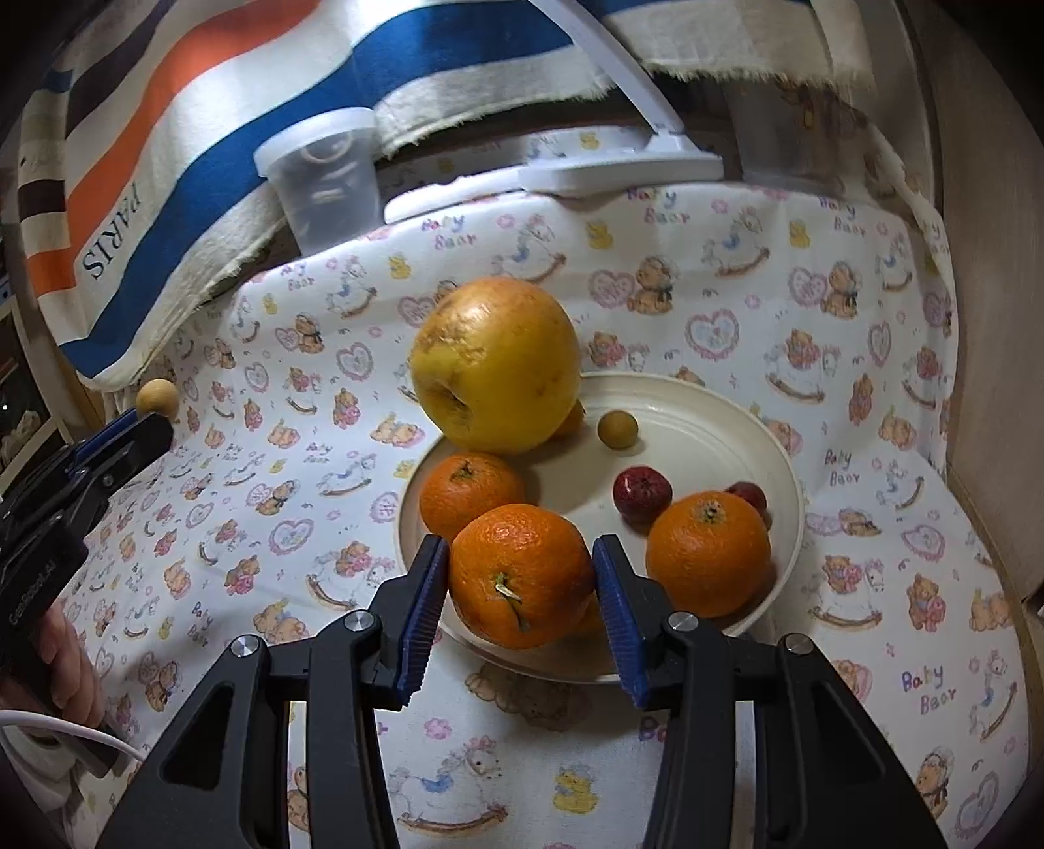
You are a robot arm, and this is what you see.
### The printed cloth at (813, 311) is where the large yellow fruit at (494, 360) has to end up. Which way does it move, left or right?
right

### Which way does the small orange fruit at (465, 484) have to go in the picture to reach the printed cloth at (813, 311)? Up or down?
up

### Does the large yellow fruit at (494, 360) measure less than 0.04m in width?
No

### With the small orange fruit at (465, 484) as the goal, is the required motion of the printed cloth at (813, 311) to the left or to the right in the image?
left

